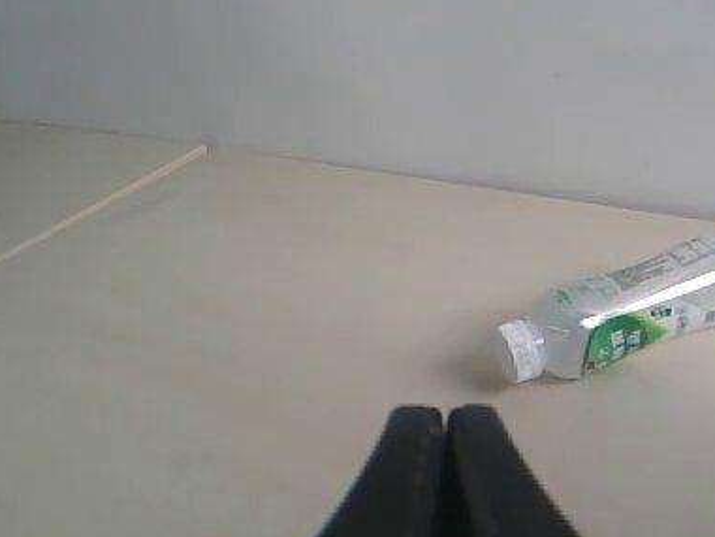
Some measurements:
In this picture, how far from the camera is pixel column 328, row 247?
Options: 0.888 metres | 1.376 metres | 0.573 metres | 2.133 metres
0.888 metres
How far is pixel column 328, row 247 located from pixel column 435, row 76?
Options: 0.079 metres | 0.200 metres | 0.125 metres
0.200 metres
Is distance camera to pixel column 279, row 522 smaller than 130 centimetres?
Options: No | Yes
Yes
